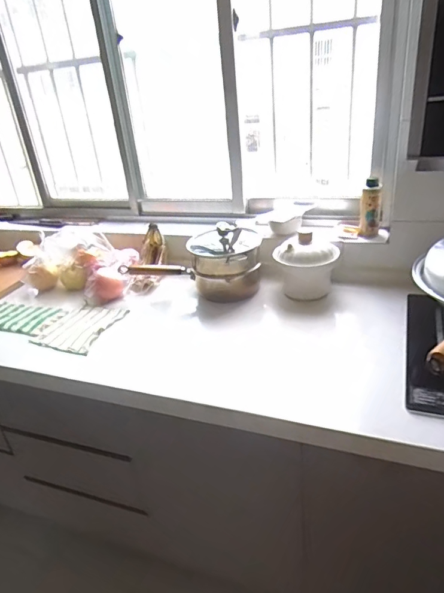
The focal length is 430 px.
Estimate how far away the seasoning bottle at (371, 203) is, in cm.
121.2
